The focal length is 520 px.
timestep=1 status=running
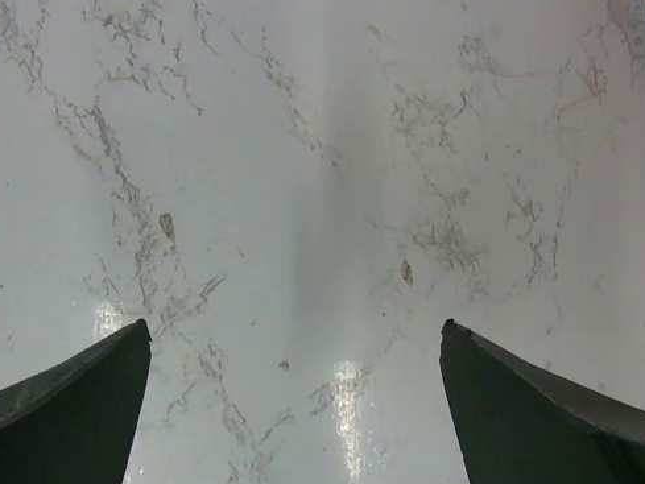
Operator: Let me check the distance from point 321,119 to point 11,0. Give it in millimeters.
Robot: 174 mm.
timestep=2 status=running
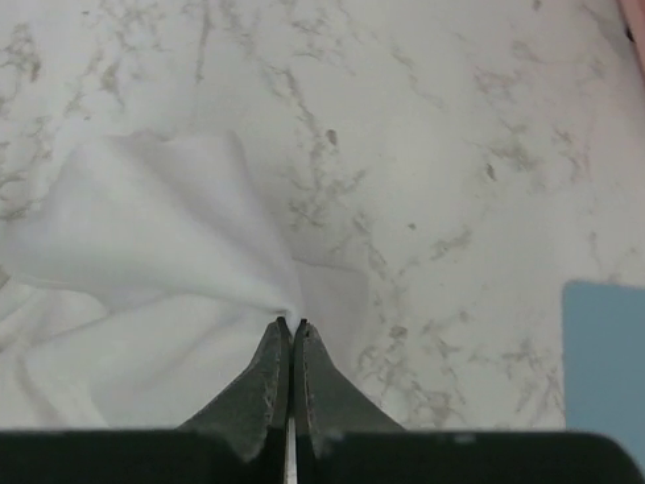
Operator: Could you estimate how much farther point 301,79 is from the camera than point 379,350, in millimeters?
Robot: 67 mm.
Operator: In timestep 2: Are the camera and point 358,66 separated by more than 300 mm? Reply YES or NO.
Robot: YES.
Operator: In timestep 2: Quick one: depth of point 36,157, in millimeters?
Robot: 392 mm.
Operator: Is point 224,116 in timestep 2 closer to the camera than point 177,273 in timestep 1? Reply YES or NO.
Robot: NO.
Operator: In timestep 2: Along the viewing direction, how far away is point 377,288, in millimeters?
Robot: 378 mm.
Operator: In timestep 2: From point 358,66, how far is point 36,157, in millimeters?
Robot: 268 mm.
